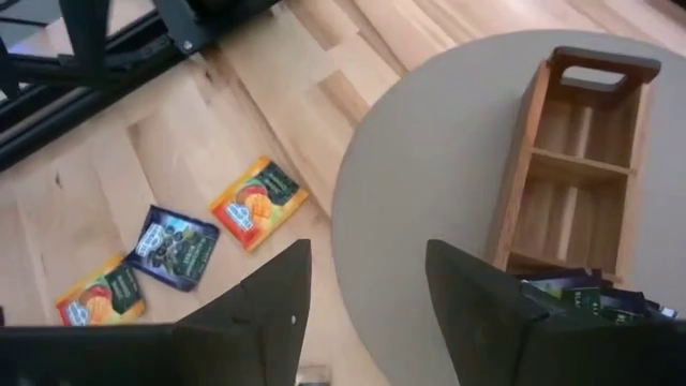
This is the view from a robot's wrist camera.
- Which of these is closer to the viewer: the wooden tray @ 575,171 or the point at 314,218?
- Of the wooden tray @ 575,171 and the point at 314,218, the camera is closer to the wooden tray @ 575,171.
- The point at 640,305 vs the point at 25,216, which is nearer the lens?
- The nearer to the camera, of the point at 640,305 and the point at 25,216, is the point at 640,305.
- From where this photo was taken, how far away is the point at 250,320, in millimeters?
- The camera is separated from the point at 250,320 by 58 millimetres.
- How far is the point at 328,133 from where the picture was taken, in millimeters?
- From the lens, the point at 328,133 is about 341 millimetres away.
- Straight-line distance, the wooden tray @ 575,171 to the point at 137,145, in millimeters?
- A string stretched from the wooden tray @ 575,171 to the point at 137,145 would measure 414 millimetres.
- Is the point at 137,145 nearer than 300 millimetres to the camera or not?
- No.
